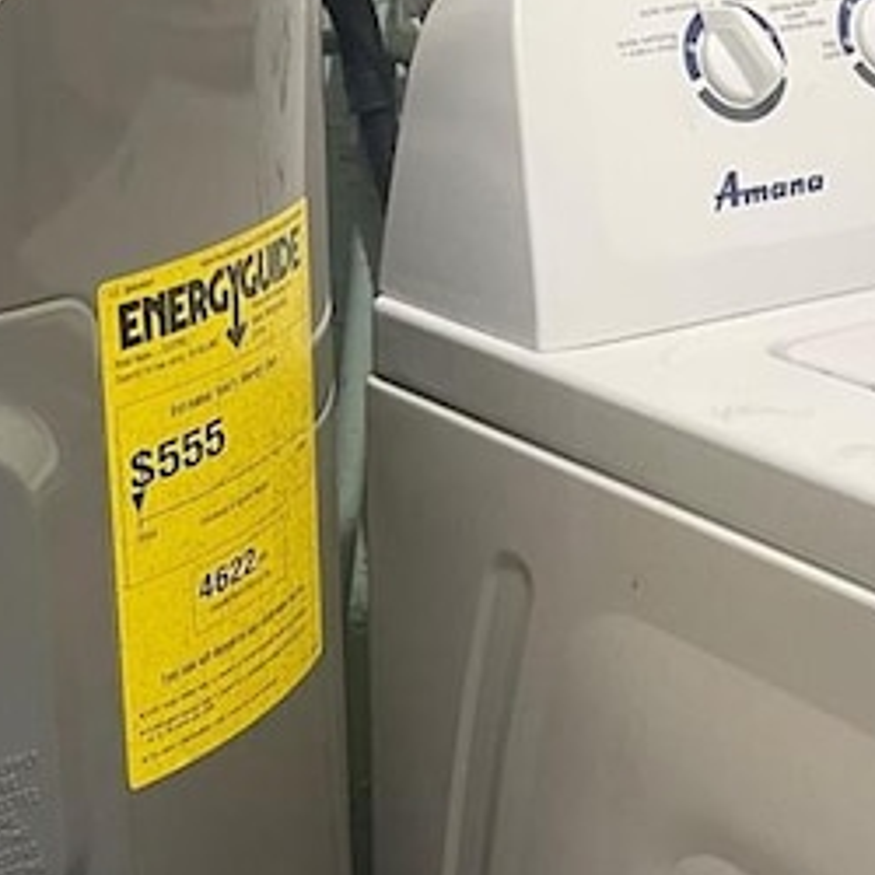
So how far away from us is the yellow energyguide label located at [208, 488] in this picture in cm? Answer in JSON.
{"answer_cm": 119.5}
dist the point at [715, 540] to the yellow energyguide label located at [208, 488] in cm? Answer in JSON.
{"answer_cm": 20.1}
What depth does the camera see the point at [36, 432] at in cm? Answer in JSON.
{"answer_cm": 112.9}
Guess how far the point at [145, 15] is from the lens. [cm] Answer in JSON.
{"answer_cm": 112.7}
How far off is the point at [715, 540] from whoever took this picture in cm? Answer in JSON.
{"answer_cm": 125.3}
